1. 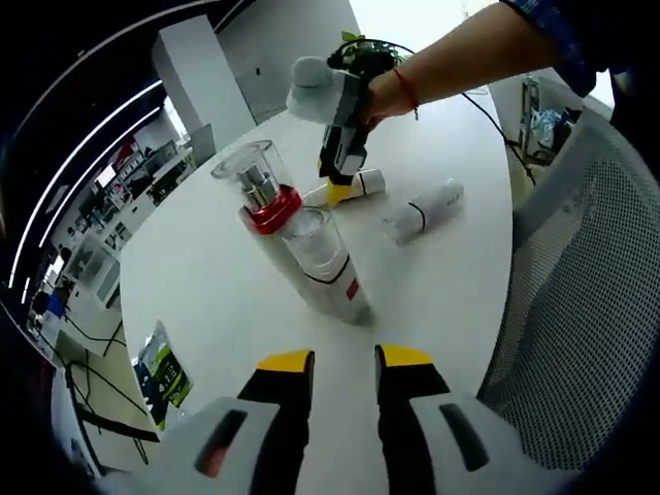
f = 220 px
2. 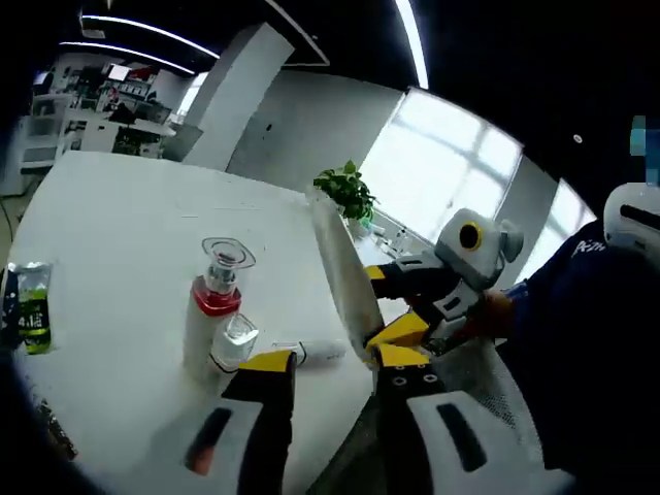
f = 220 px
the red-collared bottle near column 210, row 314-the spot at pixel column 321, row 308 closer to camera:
the red-collared bottle near column 210, row 314
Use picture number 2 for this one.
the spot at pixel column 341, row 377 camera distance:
11.9 inches
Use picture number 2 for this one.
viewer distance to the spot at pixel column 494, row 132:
76.1 inches
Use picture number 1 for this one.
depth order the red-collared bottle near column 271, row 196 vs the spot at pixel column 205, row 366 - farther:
the spot at pixel column 205, row 366
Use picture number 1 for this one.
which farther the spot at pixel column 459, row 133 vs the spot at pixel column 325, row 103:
the spot at pixel column 459, row 133
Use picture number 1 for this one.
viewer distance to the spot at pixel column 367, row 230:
11.0 inches
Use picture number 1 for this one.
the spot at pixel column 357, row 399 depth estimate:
6.1 inches
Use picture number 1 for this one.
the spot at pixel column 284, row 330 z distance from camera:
8.6 inches
